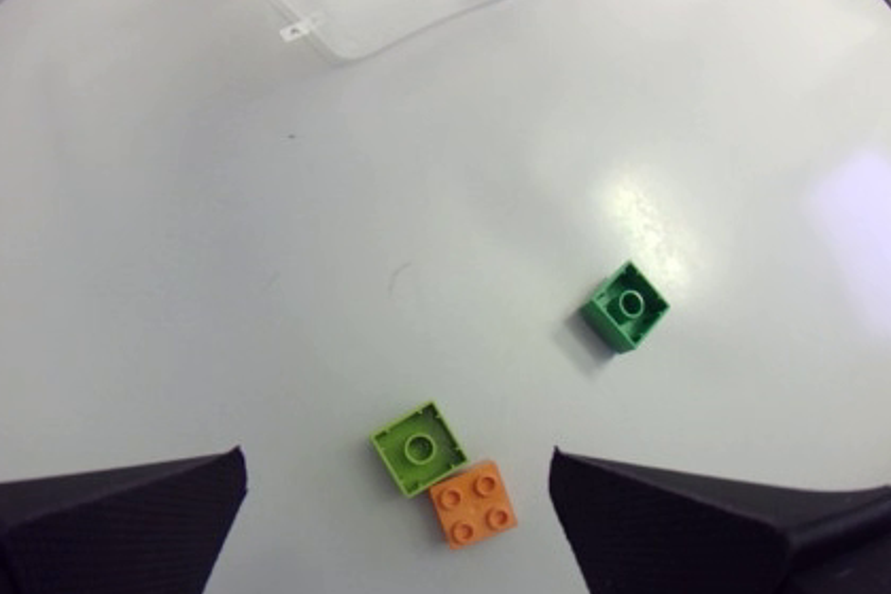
(1) Does the orange brick seen at (x=474, y=512) surpass 1.3 centimetres in width?
Solution: Yes.
(2) Let me know whether the lime-green plastic brick seen at (x=418, y=448) exceeds 6 centimetres in width.
Solution: No.
